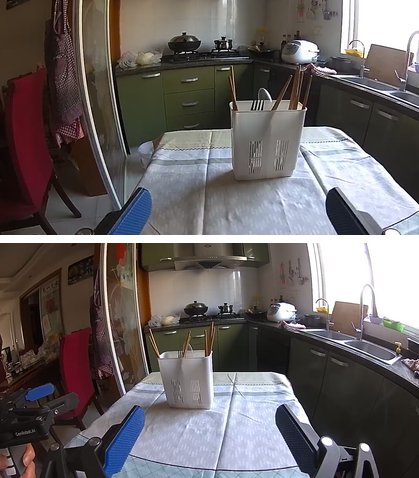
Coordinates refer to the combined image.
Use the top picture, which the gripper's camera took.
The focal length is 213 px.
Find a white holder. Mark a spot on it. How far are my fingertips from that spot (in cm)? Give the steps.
Where the fingertips would meet: pixel (237, 187), depth ≈ 13.1 cm
White holder: pixel (268, 141), depth ≈ 40.5 cm
Ahead = object depth − fingertip depth = 40.5 − 13.1 = 27.4 cm
Right of the fingertips ≈ 5.9 cm
Down from the fingertips ≈ -1.7 cm
Distance = √(ahead² + right² + down²) = √(27.4² + 5.9² + (-1.7)²) = 28.1 cm
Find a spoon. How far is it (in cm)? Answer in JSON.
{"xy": [265, 96], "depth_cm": 43.0}
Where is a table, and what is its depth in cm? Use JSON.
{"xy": [226, 226], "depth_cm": 32.8}
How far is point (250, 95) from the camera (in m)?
2.092
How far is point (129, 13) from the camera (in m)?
1.741
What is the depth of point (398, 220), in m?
0.302
